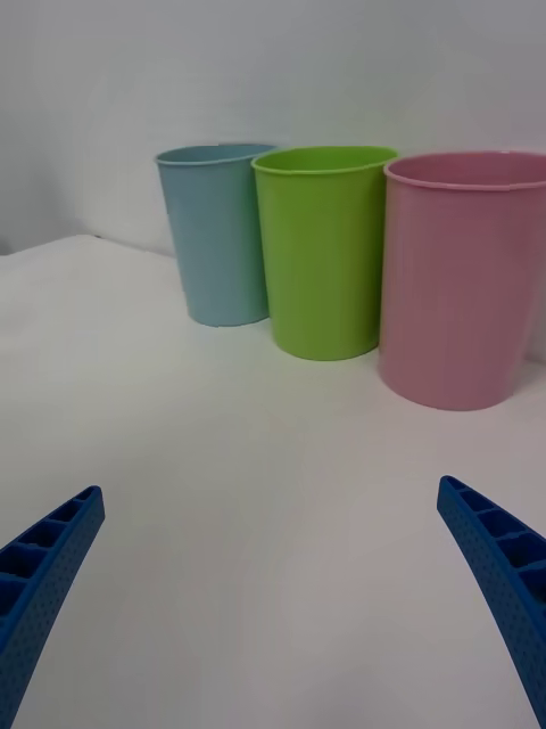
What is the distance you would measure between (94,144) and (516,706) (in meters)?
1.029

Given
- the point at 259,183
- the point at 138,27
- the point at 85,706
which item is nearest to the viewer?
the point at 85,706

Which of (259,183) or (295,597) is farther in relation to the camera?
(259,183)

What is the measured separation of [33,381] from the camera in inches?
22.28

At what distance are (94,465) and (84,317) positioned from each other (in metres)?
0.355

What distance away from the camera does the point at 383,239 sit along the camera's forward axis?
44.9 cm

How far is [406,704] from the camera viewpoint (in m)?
0.253

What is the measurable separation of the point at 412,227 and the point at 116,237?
795mm

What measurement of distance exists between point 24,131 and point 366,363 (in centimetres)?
101.2

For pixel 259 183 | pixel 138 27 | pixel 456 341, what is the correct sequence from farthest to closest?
1. pixel 138 27
2. pixel 259 183
3. pixel 456 341

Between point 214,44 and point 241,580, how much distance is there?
665 millimetres

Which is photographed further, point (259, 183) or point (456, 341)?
point (259, 183)

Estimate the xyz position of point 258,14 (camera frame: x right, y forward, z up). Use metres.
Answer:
(-0.012, 0.548, 0.439)

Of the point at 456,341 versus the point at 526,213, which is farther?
the point at 456,341

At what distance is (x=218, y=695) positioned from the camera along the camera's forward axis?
26.2 centimetres

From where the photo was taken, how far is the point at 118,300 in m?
0.762

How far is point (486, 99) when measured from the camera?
43.9 centimetres

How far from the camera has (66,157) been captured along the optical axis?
981 mm

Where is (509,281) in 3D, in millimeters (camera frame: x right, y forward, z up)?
(208, 383, 74)

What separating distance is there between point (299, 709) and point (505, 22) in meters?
0.569

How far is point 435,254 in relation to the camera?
15.32 inches

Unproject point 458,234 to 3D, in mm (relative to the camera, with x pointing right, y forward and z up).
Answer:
(158, 368, 111)

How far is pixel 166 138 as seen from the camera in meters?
0.756
